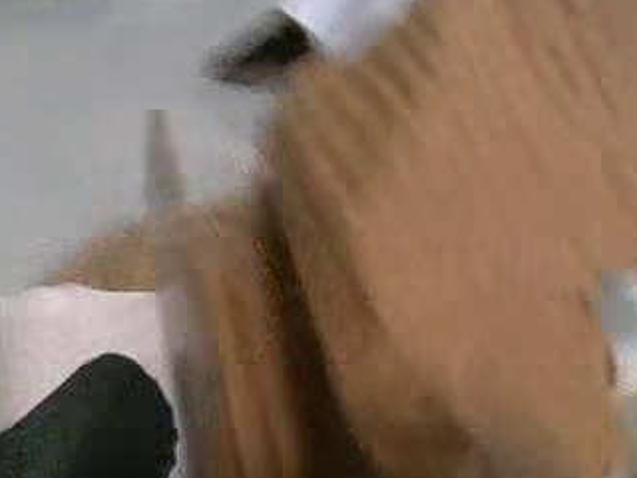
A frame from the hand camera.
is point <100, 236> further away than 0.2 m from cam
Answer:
nope
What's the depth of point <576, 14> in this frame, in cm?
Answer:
10.5
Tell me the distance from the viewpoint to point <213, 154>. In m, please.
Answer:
0.171
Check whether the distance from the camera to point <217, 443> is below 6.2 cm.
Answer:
nope
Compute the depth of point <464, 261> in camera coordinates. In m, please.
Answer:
0.078
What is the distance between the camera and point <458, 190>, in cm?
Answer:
8.4
